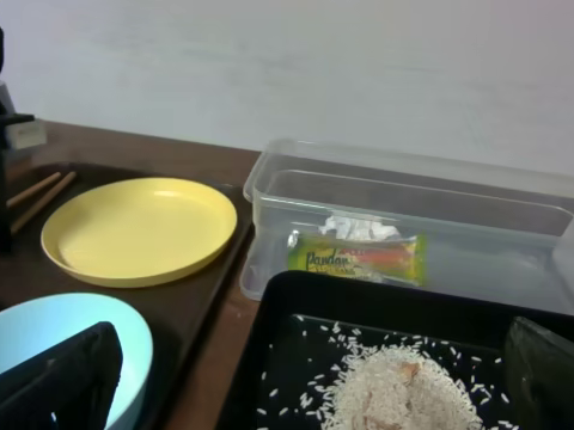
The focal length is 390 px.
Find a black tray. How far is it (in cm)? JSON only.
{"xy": [396, 312], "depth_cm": 30.6}
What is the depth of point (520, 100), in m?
0.518
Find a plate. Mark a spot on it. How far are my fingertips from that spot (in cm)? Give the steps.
Where the fingertips would meet: at (303, 355), depth ≈ 9.5 cm
Plate: at (138, 232), depth ≈ 40.1 cm
Forward = object depth - fingertip depth = 40.1 - 9.5 = 30.6 cm
Right of the fingertips ≈ -17.1 cm
Down from the fingertips ≈ -1.5 cm
Total distance = sqrt(forward^2 + right^2 + down^2) = sqrt(30.6^2 + (-17.1)^2 + (-1.5)^2) = 35.1 cm
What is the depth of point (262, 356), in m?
0.281
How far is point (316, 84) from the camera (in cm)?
55.7
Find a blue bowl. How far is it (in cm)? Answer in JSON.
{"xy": [29, 327], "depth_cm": 25.0}
